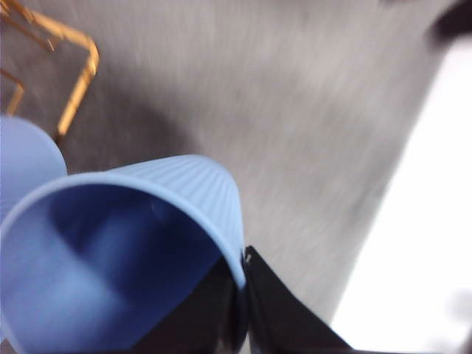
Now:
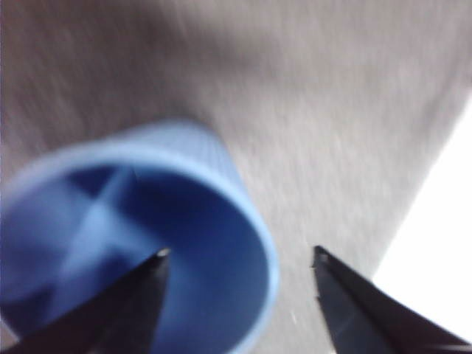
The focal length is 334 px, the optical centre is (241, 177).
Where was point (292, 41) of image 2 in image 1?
[269, 155]
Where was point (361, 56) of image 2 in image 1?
[311, 169]
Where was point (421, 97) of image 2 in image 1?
[350, 200]
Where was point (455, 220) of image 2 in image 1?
[379, 293]
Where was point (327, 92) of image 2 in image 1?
[290, 189]
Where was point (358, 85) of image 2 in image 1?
[310, 187]
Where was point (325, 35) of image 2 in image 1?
[290, 154]
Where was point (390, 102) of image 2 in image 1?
[330, 200]
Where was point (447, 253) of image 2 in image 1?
[376, 321]
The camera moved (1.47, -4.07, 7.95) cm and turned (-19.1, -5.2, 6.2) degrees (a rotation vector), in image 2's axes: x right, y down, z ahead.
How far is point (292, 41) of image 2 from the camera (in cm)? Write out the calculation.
In image 1: (269, 155)
Lens distortion: small
Without the rotation = (269, 155) rotated by (19.1, 5.2, -6.2) degrees = (295, 30)
Disparity in y = 30 − 41 = -11 px
Pixels from centre = 30 − 177 = -147 px
Depth = (focal length × move down − pixels from centre × move ahead) / disparity = (334 × (-4.07) − (-147) × 7.95) / (-11) = (-1359.38 − (-1168.65)) / (-11) = -190.73 / (-11) = 17.3 cm
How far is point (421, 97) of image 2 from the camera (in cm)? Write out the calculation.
In image 1: (350, 200)
Lens distortion: small
Without the rotation = (350, 200) rotated by (19.1, 5.2, -6.2) degrees = (386, 71)
Disparity in x = 386 − 421 = -35 px
Pixels from centre = 386 − 241 = 145 px
Depth = (focal length × move right − pixels from centre × move ahead) / disparity = (334 × 1.47 − 145 × 7.95) / (-35) = (490.98 − 1152.75) / (-35) = -661.77 / (-35) = 18.9 cm
